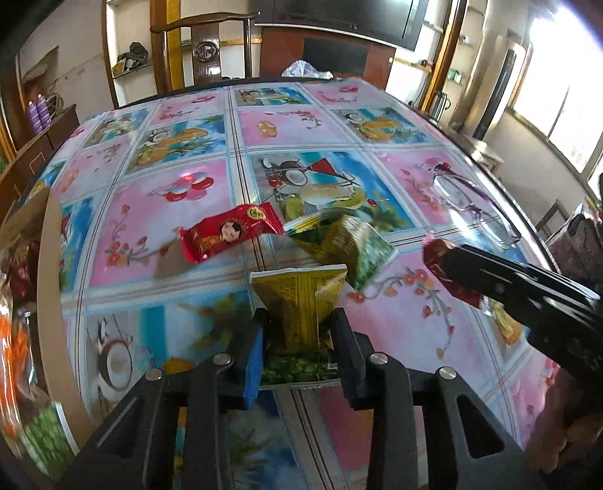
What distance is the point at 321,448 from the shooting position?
9.0cm

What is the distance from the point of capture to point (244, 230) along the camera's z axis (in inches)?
5.72

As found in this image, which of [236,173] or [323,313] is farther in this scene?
[236,173]

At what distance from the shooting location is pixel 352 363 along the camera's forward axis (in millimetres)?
76

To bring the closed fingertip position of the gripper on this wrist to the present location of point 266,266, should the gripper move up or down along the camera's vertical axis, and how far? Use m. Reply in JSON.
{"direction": "up", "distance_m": 0.027}

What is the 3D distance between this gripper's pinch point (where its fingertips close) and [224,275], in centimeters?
5.4

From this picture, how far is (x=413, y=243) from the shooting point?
0.583 ft

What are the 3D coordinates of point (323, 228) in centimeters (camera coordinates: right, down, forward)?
(1.4, -1.5, 14.3)

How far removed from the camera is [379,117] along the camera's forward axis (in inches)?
12.86

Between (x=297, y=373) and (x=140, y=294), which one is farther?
(x=140, y=294)

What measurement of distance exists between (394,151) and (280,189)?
0.18 m

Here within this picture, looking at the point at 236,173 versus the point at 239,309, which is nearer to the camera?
the point at 239,309

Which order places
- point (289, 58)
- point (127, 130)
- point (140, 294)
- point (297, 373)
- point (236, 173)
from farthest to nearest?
point (289, 58) → point (127, 130) → point (236, 173) → point (140, 294) → point (297, 373)

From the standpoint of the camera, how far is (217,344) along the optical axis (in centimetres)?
11.8

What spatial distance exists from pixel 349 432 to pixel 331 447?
0.01 metres

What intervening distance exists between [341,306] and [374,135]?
0.26 metres

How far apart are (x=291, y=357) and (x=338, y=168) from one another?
186mm

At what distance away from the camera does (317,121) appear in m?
0.29

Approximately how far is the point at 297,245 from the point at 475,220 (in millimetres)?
210

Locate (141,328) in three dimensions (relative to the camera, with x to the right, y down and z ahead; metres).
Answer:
(-0.100, 0.047, 0.115)

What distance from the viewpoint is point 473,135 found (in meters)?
1.82

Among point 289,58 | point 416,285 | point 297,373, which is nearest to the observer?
point 297,373

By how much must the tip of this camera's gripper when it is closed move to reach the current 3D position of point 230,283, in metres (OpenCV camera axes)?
(-0.044, -0.016, 0.011)

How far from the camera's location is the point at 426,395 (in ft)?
0.20

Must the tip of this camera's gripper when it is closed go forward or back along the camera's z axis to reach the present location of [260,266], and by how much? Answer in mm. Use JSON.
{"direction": "forward", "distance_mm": 20}

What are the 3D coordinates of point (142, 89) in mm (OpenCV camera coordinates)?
(-934, -970, 862)

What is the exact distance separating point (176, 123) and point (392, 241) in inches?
13.33
